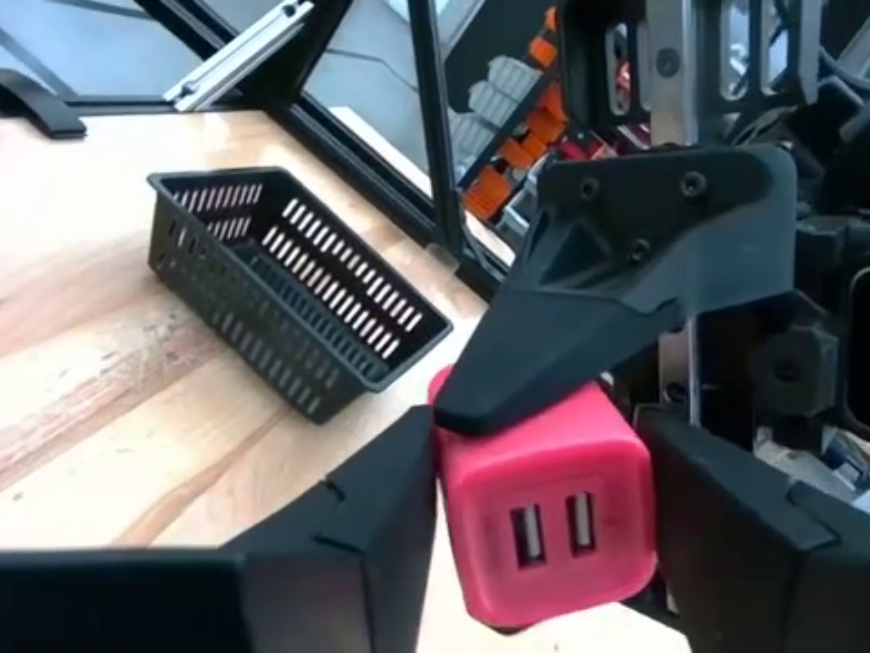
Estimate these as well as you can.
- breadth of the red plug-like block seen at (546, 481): 3 cm
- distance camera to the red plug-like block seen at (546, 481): 9 cm
